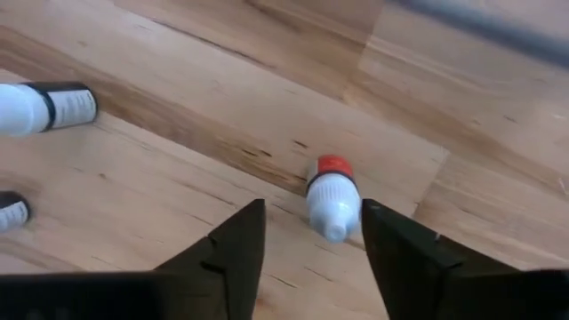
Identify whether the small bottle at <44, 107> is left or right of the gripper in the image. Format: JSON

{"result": "left"}

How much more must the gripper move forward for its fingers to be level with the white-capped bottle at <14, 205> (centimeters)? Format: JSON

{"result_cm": 2.6}

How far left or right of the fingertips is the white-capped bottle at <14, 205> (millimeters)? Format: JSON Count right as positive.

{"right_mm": -143}

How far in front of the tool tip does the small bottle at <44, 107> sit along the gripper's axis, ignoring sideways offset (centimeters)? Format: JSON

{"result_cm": 0.6}

